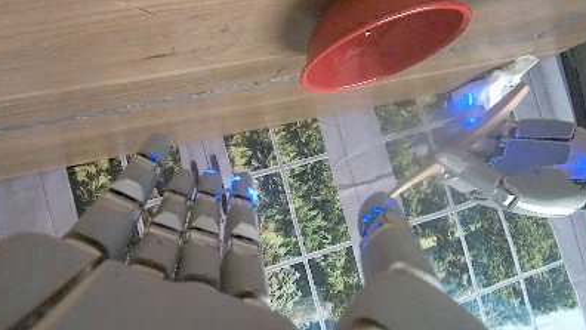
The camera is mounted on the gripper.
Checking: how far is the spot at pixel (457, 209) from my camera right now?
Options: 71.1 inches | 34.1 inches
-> 34.1 inches
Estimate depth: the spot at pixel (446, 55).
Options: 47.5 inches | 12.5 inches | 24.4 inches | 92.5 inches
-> 24.4 inches
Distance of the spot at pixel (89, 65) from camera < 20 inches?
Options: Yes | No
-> Yes
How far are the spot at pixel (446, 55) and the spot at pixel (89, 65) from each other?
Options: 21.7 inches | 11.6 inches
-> 21.7 inches
